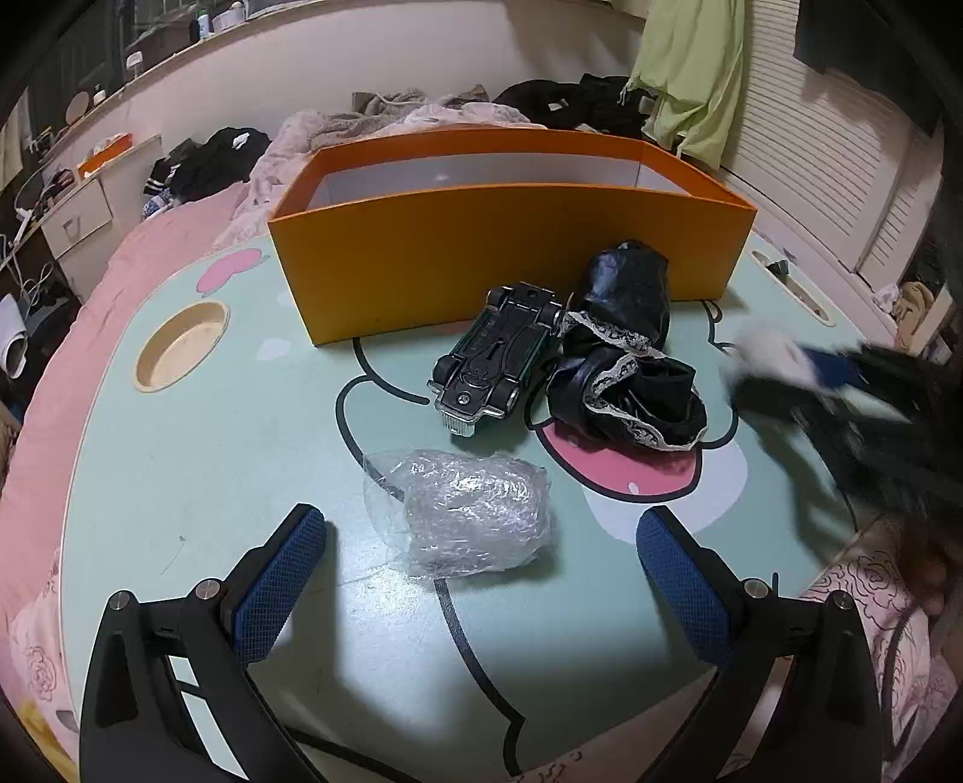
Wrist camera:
Width across the dark toy car at pixel column 483, row 376, please. A rough figure will do.
-> 3 centimetres
distance from camera to the orange box at pixel column 392, row 232?
a: 12 centimetres
b: 6 centimetres
-> a: 12 centimetres
